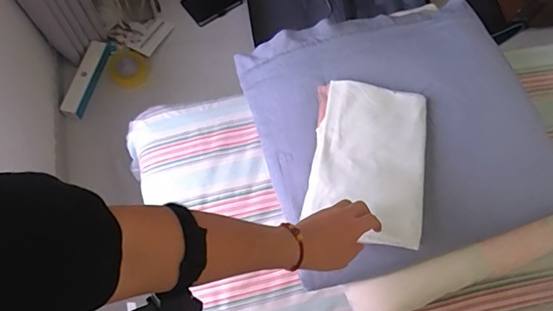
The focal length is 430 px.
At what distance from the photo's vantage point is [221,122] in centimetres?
106.2

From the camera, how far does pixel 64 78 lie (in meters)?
1.60

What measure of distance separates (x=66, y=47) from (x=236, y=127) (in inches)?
36.12

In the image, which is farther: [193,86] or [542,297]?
[193,86]

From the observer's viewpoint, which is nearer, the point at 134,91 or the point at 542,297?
the point at 542,297

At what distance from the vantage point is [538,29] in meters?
1.79

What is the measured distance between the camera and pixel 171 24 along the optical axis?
171.8 centimetres

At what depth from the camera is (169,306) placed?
17.13 inches

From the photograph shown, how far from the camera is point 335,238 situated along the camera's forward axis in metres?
0.58

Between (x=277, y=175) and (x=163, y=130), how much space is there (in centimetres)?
40.6

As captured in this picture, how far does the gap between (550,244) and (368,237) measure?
0.40 meters

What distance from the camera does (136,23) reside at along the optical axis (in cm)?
170.2

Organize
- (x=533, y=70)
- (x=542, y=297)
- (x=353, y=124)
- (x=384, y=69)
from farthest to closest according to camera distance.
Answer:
(x=533, y=70) > (x=542, y=297) > (x=384, y=69) > (x=353, y=124)

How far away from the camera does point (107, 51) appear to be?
5.364 feet

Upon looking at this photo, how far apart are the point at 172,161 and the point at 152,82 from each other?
0.76m

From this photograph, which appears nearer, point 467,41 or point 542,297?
point 467,41

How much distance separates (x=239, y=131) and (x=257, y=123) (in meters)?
0.23

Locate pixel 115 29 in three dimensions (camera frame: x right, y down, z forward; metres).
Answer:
(-0.627, -0.492, 1.674)

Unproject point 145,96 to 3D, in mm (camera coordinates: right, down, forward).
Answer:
(-509, -231, 1672)

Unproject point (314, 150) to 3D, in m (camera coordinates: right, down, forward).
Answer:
(0.069, -0.009, 0.779)

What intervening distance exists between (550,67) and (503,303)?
0.65 meters

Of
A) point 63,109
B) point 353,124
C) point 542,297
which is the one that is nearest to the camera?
point 353,124

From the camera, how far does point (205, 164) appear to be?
3.309 feet
